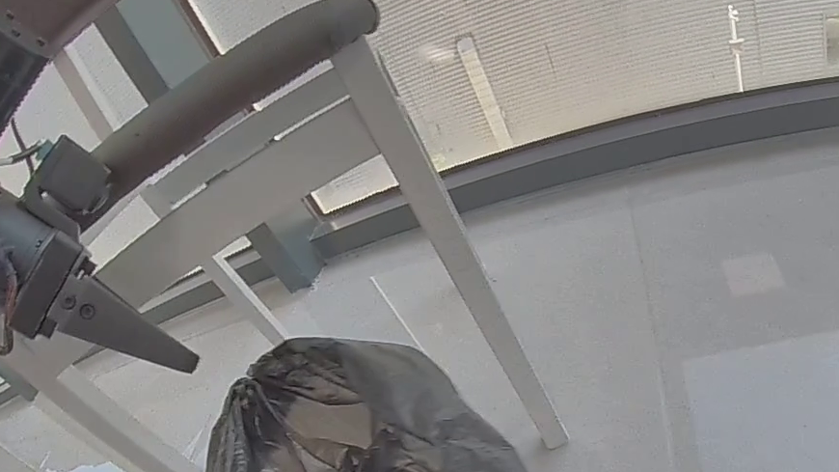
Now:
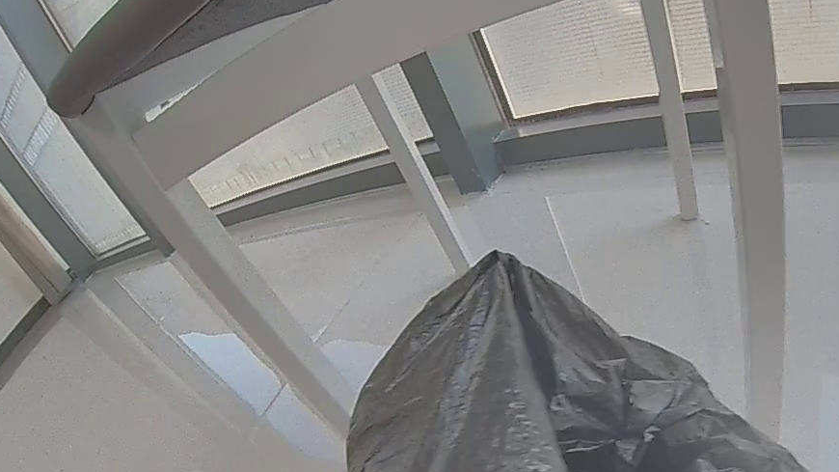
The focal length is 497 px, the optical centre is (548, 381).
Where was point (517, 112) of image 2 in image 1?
[326, 207]
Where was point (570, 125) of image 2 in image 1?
[378, 211]
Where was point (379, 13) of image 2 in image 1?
[168, 241]
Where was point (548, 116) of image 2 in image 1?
[356, 205]
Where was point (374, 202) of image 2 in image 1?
[213, 312]
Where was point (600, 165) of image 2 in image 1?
[403, 243]
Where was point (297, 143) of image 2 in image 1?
hidden
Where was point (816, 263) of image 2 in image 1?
[581, 296]
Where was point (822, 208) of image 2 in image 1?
[584, 245]
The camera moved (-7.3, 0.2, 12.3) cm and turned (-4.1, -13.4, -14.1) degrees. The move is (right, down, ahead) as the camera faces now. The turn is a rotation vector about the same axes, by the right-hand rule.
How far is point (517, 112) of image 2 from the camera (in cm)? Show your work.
Match in image 1: (326, 207)
Lens distortion: too large to triangulate
Depth by eye: about 92.2 cm
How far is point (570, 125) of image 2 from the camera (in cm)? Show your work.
Match in image 1: (378, 211)
Lens distortion: too large to triangulate
Depth by eye: about 83.7 cm
